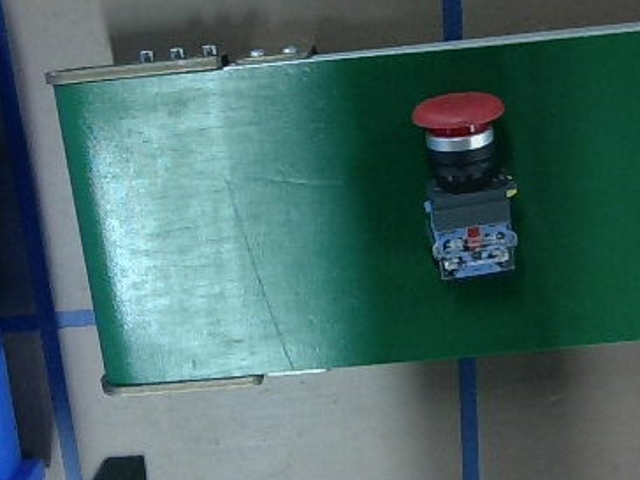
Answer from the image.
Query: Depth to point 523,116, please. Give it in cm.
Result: Point 523,116 sits 36.3 cm from the camera.
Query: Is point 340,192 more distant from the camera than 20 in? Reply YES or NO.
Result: NO
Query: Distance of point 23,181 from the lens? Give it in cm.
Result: The camera sees point 23,181 at a depth of 45.2 cm.
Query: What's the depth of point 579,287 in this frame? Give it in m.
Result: Point 579,287 lies at roughly 0.388 m from the camera.
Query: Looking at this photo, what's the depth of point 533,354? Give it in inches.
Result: The depth of point 533,354 is 18.7 in.
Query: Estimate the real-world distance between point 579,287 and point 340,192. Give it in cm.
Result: The segment joining point 579,287 and point 340,192 has a length of 12.3 cm.
